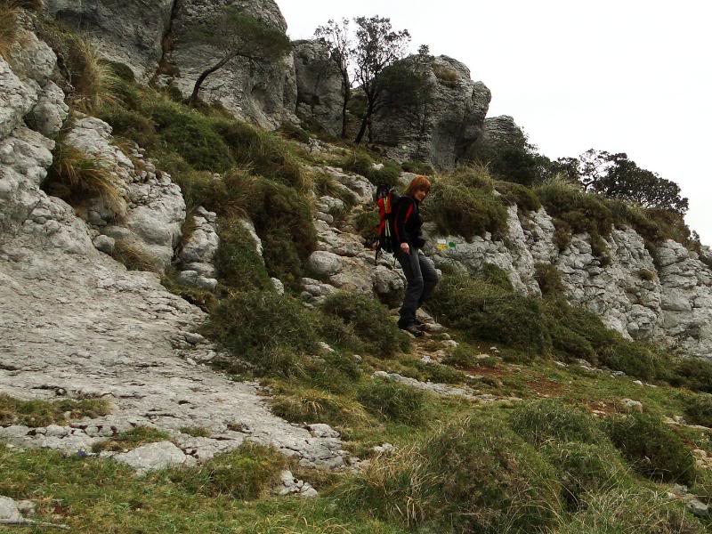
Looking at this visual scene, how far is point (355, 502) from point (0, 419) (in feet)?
7.79

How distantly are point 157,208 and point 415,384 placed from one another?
5.03m

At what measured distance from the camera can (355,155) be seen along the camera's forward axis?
17.8 m

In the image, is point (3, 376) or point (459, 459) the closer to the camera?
point (459, 459)

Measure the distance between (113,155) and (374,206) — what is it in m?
7.57

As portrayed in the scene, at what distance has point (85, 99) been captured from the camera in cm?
1001

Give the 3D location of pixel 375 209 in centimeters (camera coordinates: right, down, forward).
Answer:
(53, -158, 1426)

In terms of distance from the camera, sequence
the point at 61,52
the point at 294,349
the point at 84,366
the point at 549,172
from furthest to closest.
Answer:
1. the point at 549,172
2. the point at 61,52
3. the point at 294,349
4. the point at 84,366

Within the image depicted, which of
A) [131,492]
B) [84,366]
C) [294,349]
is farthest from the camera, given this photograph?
[294,349]

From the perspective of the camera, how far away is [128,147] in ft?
31.5

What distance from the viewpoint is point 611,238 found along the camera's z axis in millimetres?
20156

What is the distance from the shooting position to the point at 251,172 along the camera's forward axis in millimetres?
12352

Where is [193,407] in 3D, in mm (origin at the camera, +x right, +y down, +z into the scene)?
(-1362, 1175, 4352)

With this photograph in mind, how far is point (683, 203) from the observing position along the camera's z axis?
35500mm

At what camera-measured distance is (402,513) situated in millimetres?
3041

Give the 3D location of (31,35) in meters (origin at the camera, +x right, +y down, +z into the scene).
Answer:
(-5.34, -3.81, 8.54)

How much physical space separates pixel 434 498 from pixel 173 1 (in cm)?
2881

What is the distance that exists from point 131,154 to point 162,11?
19096 mm

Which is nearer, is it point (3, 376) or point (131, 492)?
point (131, 492)

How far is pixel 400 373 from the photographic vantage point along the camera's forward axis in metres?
7.22

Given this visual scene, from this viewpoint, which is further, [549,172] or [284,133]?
[549,172]

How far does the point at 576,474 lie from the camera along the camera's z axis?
352 cm

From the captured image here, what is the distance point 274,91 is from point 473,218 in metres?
16.4
